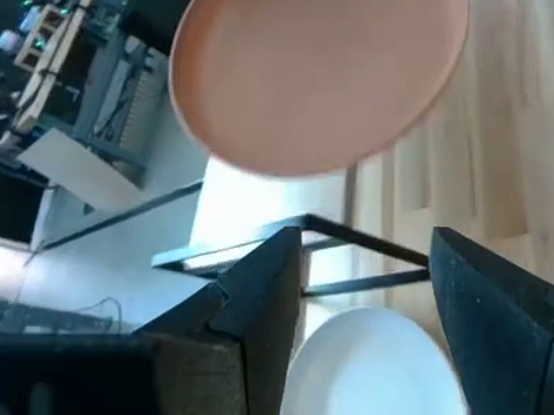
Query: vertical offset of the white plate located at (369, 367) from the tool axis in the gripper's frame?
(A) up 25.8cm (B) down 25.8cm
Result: B
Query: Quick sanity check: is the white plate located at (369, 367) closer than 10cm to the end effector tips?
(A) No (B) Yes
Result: A
